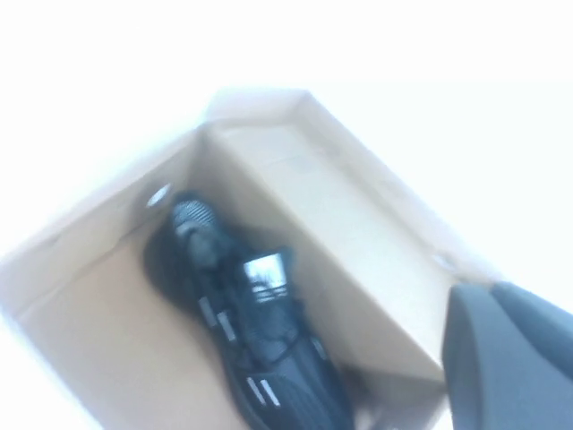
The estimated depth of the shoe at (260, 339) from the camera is 46 cm.
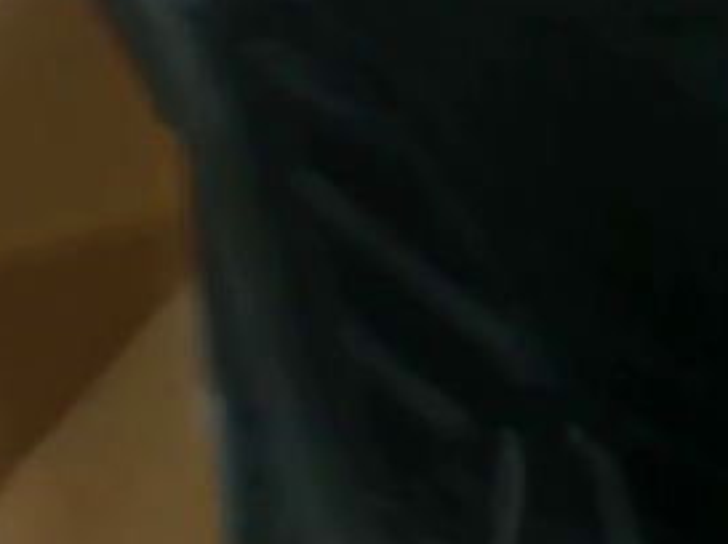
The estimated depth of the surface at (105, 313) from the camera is 46 cm.
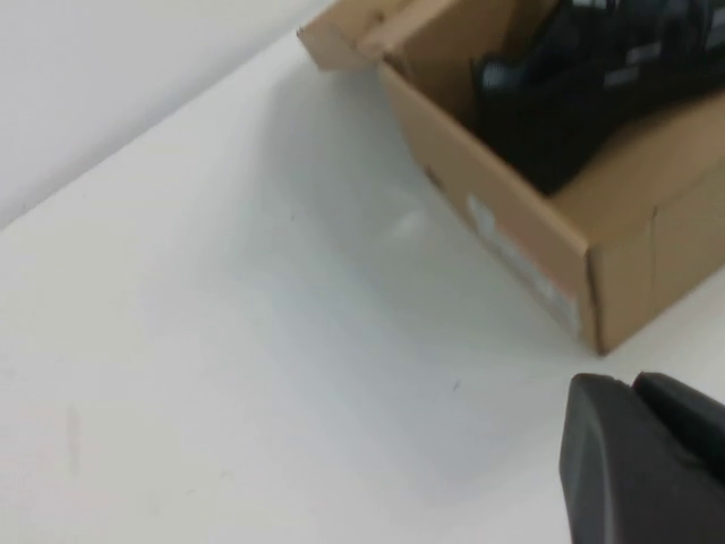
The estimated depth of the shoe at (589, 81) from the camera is 46 cm.
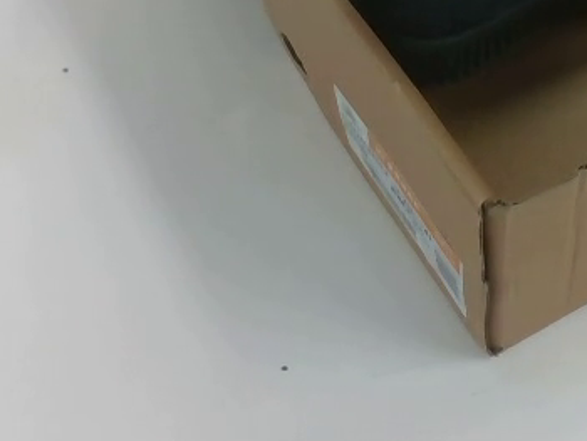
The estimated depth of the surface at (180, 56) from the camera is 55 cm.
